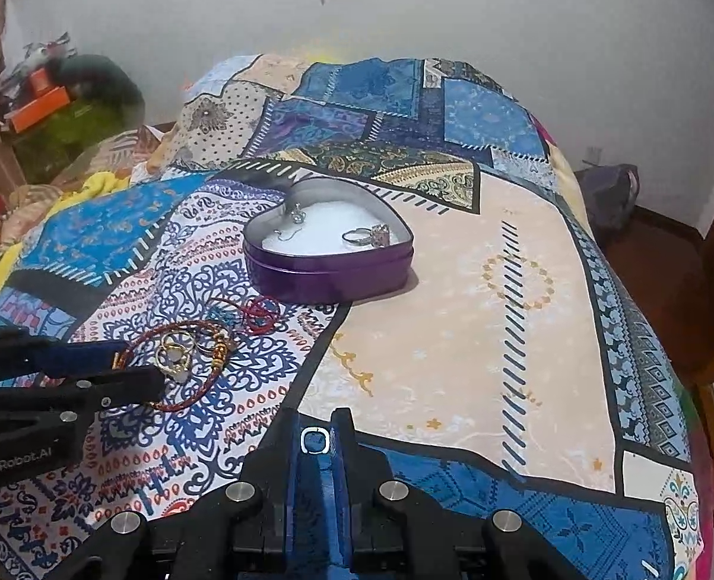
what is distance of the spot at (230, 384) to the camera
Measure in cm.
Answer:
16.1 centimetres.
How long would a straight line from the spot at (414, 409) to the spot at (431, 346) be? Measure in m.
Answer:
0.045 metres.
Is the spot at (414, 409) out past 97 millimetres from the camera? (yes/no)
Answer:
Yes.
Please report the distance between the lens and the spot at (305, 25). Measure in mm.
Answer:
1178 millimetres.
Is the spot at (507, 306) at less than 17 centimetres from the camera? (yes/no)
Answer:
No.
